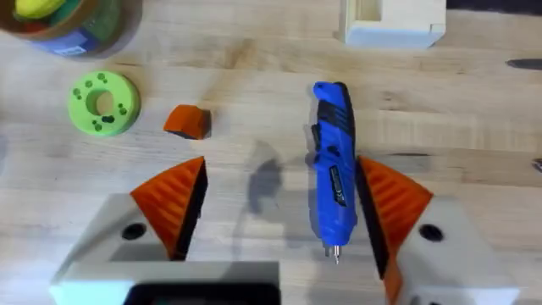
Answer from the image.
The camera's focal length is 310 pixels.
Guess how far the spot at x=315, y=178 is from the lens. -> 16.3 in
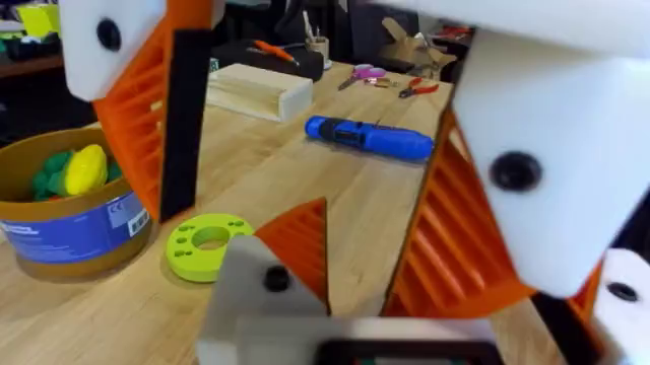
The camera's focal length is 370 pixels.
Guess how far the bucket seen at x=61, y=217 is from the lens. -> 11.8 in
